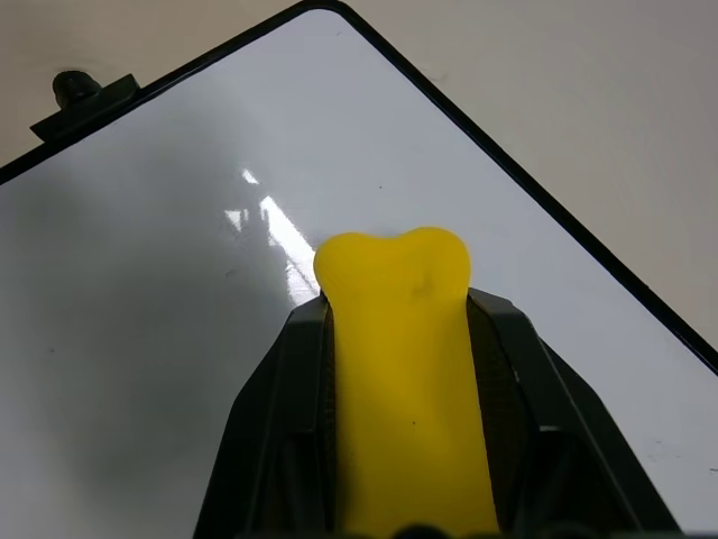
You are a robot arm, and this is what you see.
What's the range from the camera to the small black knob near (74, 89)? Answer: Depth: 12.0 cm.
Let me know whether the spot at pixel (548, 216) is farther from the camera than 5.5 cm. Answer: Yes
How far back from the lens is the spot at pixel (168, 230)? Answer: 11.0 cm from the camera.
